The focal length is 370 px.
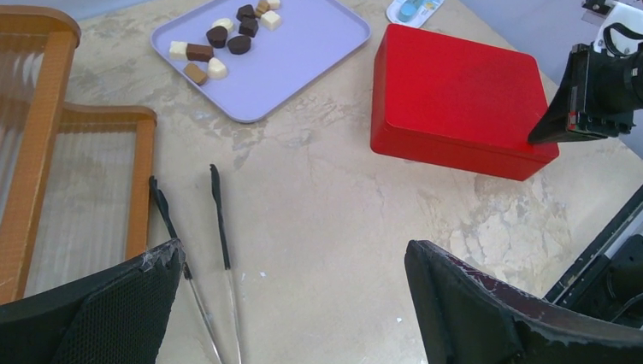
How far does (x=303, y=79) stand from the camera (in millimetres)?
560

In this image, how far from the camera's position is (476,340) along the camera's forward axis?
8.7 centimetres

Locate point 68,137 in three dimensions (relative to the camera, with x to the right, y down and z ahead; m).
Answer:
(-0.311, -0.055, 0.449)

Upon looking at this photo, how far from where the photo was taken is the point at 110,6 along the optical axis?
569 mm

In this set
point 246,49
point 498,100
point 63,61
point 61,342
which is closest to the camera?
point 61,342

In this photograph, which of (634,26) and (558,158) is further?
(558,158)

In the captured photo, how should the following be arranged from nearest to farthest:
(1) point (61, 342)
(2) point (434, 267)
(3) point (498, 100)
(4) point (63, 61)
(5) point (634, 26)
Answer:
1. (1) point (61, 342)
2. (2) point (434, 267)
3. (4) point (63, 61)
4. (5) point (634, 26)
5. (3) point (498, 100)

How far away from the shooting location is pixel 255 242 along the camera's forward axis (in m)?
0.43

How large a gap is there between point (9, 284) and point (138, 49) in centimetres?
40.7

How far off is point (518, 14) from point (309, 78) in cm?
44.7

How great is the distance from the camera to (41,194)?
265 millimetres

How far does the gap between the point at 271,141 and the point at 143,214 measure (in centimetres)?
18.6

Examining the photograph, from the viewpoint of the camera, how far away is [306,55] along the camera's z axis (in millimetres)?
584

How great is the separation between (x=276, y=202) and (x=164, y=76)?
250mm

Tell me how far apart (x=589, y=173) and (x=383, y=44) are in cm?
38.6

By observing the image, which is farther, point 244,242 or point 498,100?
point 498,100

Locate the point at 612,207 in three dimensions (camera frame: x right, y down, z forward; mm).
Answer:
(444, 39, 553)

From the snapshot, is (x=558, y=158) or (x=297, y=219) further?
(x=558, y=158)

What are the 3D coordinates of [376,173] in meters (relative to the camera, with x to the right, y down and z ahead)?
(0.076, -0.011, 0.507)

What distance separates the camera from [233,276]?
410 mm

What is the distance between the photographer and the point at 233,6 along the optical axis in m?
0.60

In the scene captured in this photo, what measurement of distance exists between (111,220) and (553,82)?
0.75 meters

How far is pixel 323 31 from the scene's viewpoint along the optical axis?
0.62m
